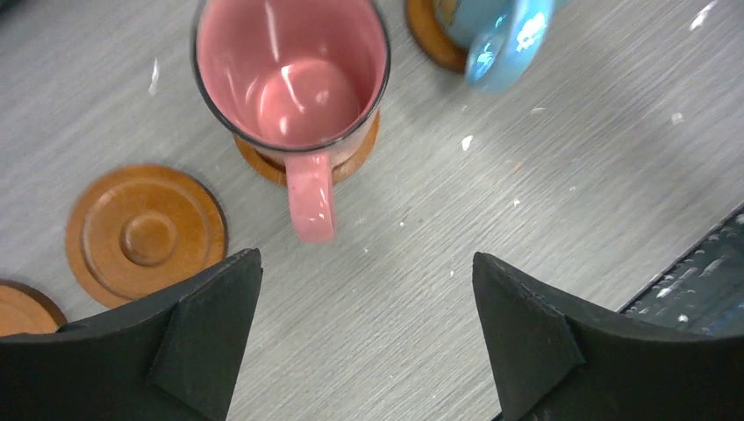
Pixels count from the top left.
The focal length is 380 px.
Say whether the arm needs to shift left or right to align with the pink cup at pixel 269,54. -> left
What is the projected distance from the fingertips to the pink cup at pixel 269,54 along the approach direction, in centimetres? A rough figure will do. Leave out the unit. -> 10
